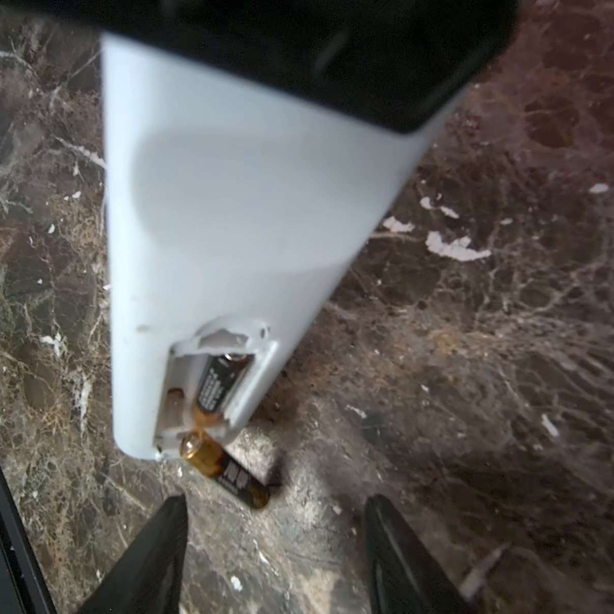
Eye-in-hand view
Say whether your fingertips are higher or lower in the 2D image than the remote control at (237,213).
lower
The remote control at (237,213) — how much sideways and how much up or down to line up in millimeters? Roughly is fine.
left 5mm / up 77mm
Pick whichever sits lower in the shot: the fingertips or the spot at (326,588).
the spot at (326,588)
